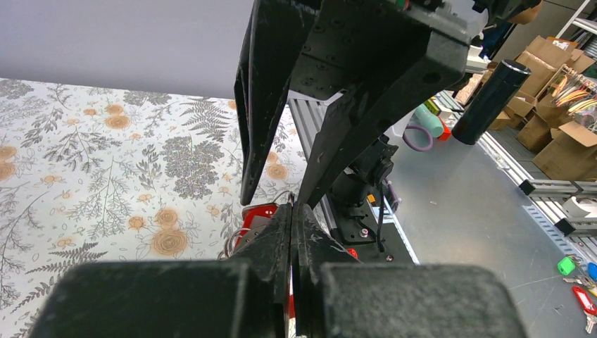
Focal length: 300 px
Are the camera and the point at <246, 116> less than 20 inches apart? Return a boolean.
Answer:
True
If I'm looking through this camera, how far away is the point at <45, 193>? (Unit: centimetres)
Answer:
41.1 centimetres.
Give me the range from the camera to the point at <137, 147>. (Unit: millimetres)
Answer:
513 millimetres.
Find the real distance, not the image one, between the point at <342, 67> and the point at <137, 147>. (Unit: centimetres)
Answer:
46.8 centimetres.
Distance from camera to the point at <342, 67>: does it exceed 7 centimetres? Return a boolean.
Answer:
True
